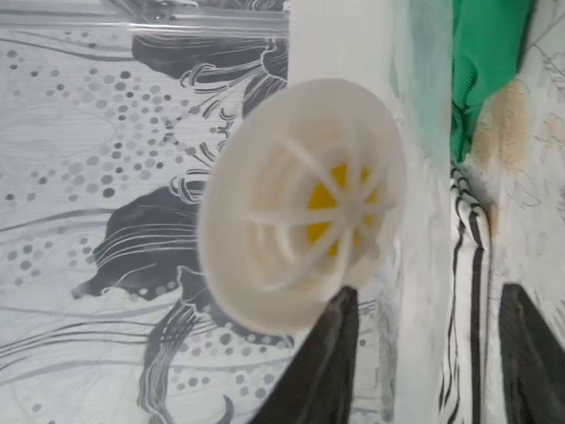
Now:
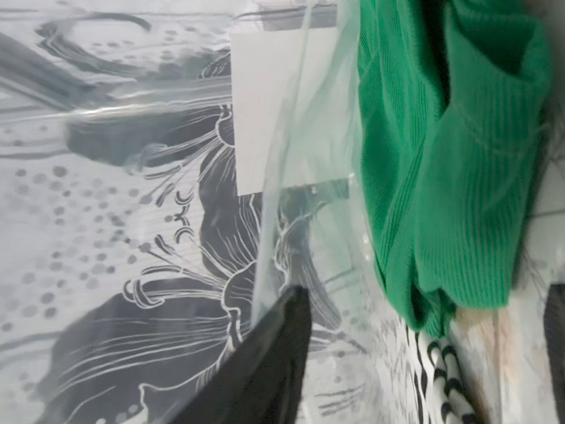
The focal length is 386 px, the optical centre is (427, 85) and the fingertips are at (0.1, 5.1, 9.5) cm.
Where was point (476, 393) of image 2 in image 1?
[481, 196]
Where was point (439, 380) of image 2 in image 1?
[454, 190]
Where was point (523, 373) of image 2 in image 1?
[532, 152]
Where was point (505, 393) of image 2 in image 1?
[506, 187]
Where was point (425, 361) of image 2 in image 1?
[442, 193]
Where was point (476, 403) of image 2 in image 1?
[481, 200]
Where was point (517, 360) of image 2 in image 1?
[527, 146]
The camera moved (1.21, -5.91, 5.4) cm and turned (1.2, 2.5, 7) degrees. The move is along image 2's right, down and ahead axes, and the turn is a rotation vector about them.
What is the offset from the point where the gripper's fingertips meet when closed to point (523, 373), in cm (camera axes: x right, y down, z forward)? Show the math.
Match in image 1: (532, 152)
Lens distortion: small
Corrected for the turn = (532, 152) rotated by (-1.2, -2.5, -7) degrees = (522, 147)
Disparity in y = 147 - 373 = -226 px
Pixels from centre = 147 - 85 = 62 px
Depth = (focal length × move down - pixels from centre × move ahead) / disparity = (386 × (-5.91) - 62 × 5.4) / (-226) = (-2281.26 - 334.8) / (-226) = -2616.06 / (-226) = 11.6 cm
Right of the camera ≈ 2.9 cm
Down from the camera ≈ 8.1 cm
From the fingertips = (right, down, depth) - fingertips = (2.9, 8.1, 11.6) - (0.1, 5.1, 9.5) = (2.8, 3.0, 2.1) cm
Between the fingers? no
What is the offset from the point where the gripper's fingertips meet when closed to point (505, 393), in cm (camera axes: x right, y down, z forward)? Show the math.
Match in image 1: (506, 187)
Lens distortion: small
Corrected for the turn = (506, 187) rotated by (-1.2, -2.5, -7) degrees = (501, 185)
Disparity in y = 185 - 393 = -208 px
Pixels from centre = 185 - 85 = 100 px
Depth = (focal length × move down - pixels from centre × move ahead) / disparity = (386 × (-5.91) - 100 × 5.4) / (-208) = (-2281.26 - 540) / (-208) = -2821.26 / (-208) = 13.6 cm
Right of the camera ≈ 2.8 cm
Down from the camera ≈ 10.1 cm
From the fingertips = (right, down, depth) - fingertips = (2.8, 10.1, 13.6) - (0.1, 5.1, 9.5) = (2.7, 5.0, 4.1) cm
Between the fingers? no
